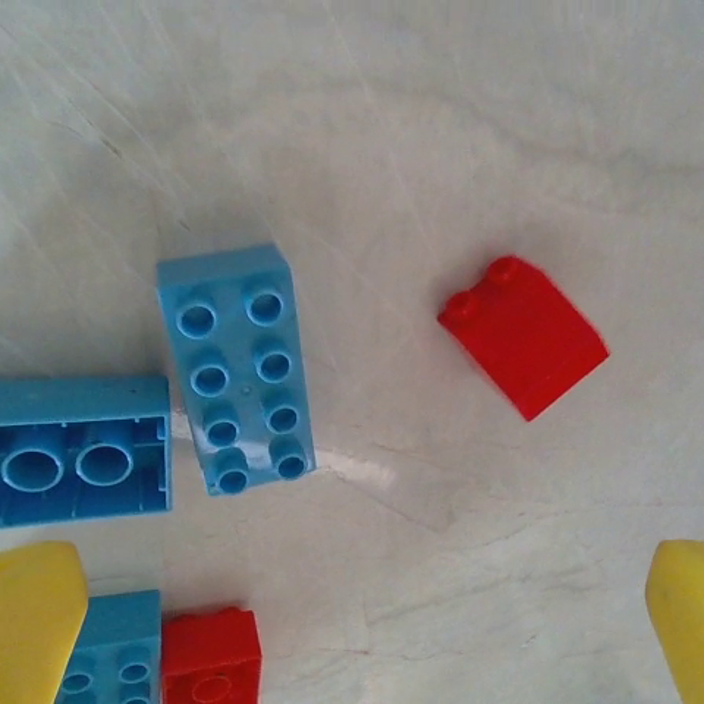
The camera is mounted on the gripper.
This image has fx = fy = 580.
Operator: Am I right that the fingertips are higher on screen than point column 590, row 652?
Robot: yes
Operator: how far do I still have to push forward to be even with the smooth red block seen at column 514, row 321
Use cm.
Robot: 8.5 cm
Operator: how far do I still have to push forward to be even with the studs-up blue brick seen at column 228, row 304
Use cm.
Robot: 6.0 cm
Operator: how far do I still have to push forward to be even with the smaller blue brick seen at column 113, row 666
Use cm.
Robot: 4.7 cm
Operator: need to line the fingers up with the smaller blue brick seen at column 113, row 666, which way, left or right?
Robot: left
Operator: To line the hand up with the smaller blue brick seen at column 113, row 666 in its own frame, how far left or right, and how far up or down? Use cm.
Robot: left by 7.6 cm, down by 9.0 cm
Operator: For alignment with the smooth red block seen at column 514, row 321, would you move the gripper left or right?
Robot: right
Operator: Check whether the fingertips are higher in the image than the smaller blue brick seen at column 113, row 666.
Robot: yes
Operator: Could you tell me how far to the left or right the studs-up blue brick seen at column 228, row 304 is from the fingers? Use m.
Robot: left by 0.032 m
